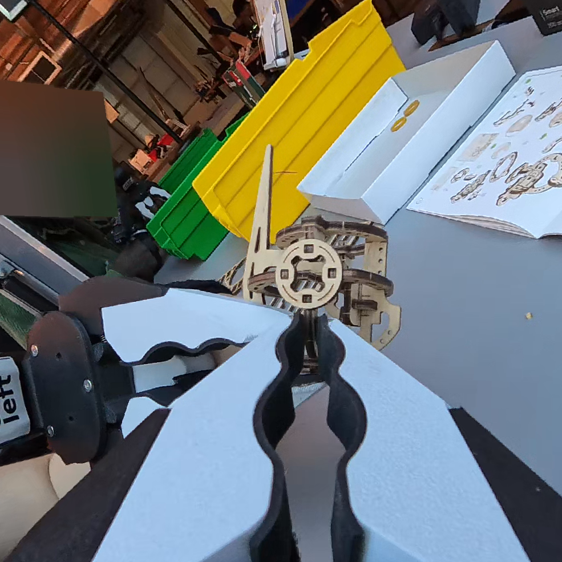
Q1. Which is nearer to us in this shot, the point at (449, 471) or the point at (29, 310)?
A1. the point at (449, 471)

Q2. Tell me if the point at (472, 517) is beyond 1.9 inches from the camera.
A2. yes

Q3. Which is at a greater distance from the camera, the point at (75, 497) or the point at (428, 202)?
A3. the point at (428, 202)

